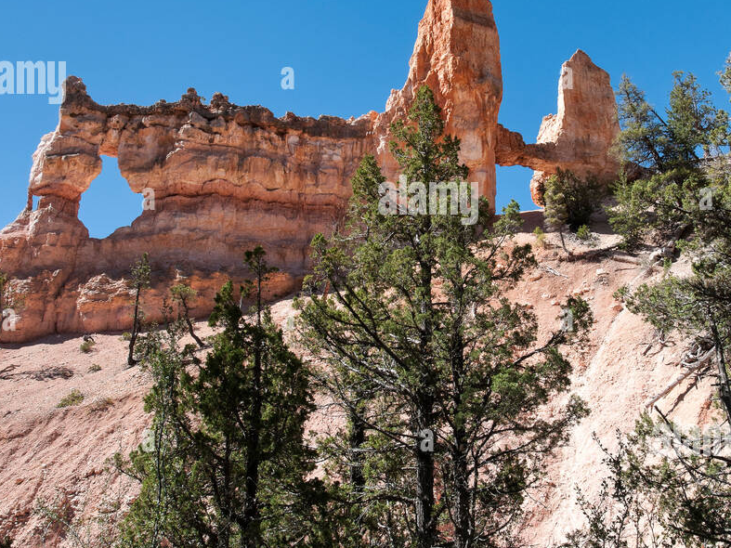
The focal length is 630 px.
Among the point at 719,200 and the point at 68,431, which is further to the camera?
the point at 68,431

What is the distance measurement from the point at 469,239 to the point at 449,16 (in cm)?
2920

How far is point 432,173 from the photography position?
12.1 metres

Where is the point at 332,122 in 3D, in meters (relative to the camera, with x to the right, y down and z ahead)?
(-2.15, -10.57, 43.76)

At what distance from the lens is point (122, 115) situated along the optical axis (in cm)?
4328

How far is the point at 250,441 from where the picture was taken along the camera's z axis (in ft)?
40.9

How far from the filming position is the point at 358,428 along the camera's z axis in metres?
13.2

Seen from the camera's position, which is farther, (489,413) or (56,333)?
(56,333)

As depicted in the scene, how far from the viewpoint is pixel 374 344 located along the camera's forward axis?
10.9m

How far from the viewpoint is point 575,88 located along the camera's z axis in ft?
134

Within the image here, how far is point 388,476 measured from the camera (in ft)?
39.6

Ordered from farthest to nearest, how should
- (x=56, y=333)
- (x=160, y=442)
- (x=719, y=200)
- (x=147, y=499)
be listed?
(x=56, y=333) > (x=147, y=499) > (x=160, y=442) > (x=719, y=200)

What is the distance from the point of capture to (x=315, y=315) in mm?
11070

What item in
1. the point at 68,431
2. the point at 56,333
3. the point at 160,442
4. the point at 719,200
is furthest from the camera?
the point at 56,333

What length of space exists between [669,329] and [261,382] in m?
7.57

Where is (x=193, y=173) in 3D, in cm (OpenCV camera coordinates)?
(-1080, -649, 4129)

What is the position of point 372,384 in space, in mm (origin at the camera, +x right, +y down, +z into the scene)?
(146, 1910, 11220)

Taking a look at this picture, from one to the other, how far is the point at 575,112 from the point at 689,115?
10.8 meters

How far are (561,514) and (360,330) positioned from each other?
939 cm

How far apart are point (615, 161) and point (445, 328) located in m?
31.7

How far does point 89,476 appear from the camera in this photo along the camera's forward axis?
24.4 m

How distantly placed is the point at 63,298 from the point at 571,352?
95.9 ft

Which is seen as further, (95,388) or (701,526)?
(95,388)
